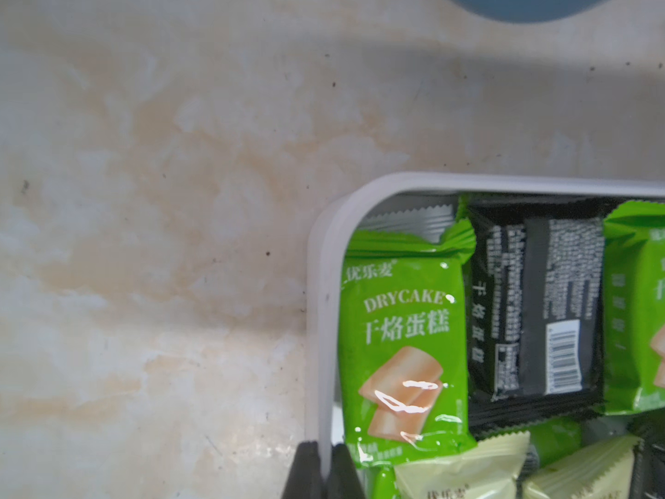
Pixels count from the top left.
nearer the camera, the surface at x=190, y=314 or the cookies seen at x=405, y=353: The cookies seen at x=405, y=353
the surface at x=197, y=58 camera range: 11 centimetres
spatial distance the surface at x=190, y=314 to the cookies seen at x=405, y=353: 8 centimetres
